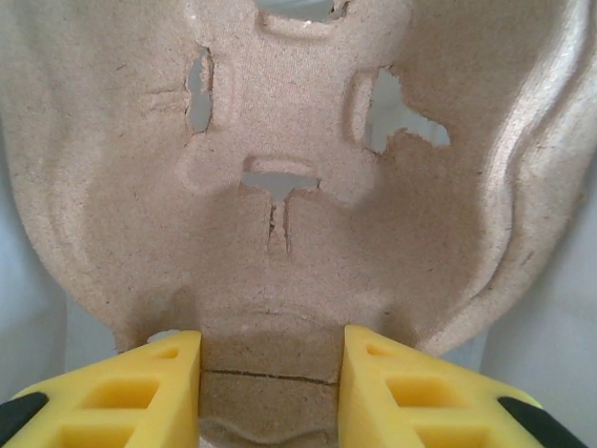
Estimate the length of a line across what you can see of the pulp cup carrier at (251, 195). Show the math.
Actual span: about 11.2 cm
Opposite edges: (15, 195), (575, 195)
Span in pixels = 575 - 15 = 560 px
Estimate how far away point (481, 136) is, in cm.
8.2
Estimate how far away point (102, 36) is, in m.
0.08
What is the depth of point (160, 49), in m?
0.09
